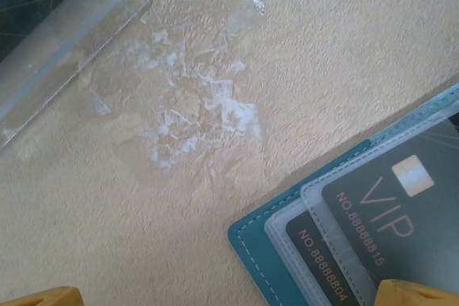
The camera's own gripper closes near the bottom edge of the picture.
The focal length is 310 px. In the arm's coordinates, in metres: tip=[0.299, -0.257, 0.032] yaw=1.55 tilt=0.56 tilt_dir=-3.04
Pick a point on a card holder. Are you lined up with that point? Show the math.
Card holder: pixel (259, 241)
Going straight down, the gripper lands at: (229, 285)
Offset right in the picture: about 0.011 m
Offset up in the picture: about 0.016 m
Picture right, in the arm's axes = (cos(yaw), sin(yaw)) = (cos(1.55), sin(1.55)) = (0.021, 1.000)
Picture up, in the arm's axes = (-sin(yaw), cos(yaw)) = (-1.000, 0.021)
Move = offset right * picture right + offset up * picture up = 0.011 * (0.021, 1.000) + 0.016 * (-1.000, 0.021) = (-0.016, 0.011) m
Target = tip + move = (0.299, -0.257) + (-0.016, 0.011) = (0.283, -0.246) m
Distance to move = sqrt((-0.016)^2 + 0.011^2) = 0.019 m
Lined up (within 0.02 m)? 0.019 < 0.02, so yes
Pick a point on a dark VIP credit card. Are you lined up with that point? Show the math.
Dark VIP credit card: pixel (302, 231)
Going straight down, the gripper lands at: (229, 285)
Offset right in the picture: about 0.024 m
Offset up in the picture: about 0.019 m
Picture right, in the arm's axes = (cos(yaw), sin(yaw)) = (cos(1.55), sin(1.55)) = (0.021, 1.000)
Picture up, in the arm's axes = (-sin(yaw), cos(yaw)) = (-1.000, 0.021)
Move = offset right * picture right + offset up * picture up = 0.024 * (0.021, 1.000) + 0.019 * (-1.000, 0.021) = (-0.018, 0.024) m
Target = tip + move = (0.299, -0.257) + (-0.018, 0.024) = (0.281, -0.233) m
Distance to move = sqrt((-0.018)^2 + 0.024^2) = 0.030 m
Lined up (within 0.02 m)? 0.030 >= 0.02, so no
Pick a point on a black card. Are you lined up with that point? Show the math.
Black card: pixel (407, 209)
Going straight down, the gripper lands at: (229, 285)
Offset right in the picture: about 0.054 m
Offset up in the picture: about 0.027 m
Picture right, in the arm's axes = (cos(yaw), sin(yaw)) = (cos(1.55), sin(1.55)) = (0.021, 1.000)
Picture up, in the arm's axes = (-sin(yaw), cos(yaw)) = (-1.000, 0.021)
Move = offset right * picture right + offset up * picture up = 0.054 * (0.021, 1.000) + 0.027 * (-1.000, 0.021) = (-0.026, 0.055) m
Target = tip + move = (0.299, -0.257) + (-0.026, 0.055) = (0.273, -0.202) m
Distance to move = sqrt((-0.026)^2 + 0.055^2) = 0.061 m
Lined up (within 0.02 m)? 0.061 >= 0.02, so no
